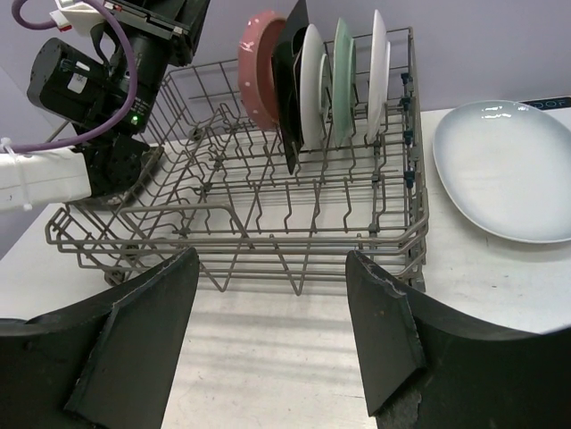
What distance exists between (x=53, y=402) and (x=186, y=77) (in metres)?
0.78

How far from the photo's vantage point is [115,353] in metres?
0.08

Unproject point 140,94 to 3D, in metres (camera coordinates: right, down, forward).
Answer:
(-0.170, -0.147, 0.406)

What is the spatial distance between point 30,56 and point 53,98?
0.57 m

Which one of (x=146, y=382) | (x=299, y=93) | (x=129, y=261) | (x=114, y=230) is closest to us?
(x=146, y=382)

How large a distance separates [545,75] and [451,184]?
0.30m

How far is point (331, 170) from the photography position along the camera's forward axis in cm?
62.6

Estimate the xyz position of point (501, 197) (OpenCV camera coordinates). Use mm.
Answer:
(309, -33, 495)

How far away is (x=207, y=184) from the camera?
0.68 meters

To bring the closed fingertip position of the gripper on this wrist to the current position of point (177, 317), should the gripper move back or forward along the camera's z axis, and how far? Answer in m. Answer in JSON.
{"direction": "back", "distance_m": 0.028}

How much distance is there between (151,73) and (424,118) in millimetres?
507

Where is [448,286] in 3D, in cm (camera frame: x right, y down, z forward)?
(20.4, 8.3, 43.6)

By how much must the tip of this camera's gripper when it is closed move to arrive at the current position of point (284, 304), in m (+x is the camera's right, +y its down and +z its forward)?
(0.004, 0.099, 0.331)

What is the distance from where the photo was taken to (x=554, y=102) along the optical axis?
0.62m

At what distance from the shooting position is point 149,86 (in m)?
0.41

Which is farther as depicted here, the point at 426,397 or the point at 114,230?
the point at 114,230

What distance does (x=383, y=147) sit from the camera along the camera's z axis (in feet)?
1.89

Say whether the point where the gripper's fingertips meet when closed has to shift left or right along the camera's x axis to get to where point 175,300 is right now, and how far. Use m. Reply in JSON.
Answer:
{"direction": "left", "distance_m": 0.031}

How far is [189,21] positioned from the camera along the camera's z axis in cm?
41.5

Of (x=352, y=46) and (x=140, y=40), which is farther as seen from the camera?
(x=352, y=46)

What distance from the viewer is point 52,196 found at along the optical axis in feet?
1.18

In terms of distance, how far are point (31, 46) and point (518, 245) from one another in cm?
98.0

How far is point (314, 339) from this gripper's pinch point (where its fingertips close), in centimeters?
31.8

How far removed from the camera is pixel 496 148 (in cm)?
55.8

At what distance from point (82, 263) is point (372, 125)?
569 millimetres

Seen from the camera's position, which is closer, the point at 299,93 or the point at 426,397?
the point at 426,397

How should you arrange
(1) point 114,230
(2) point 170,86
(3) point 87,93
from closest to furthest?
(3) point 87,93
(1) point 114,230
(2) point 170,86
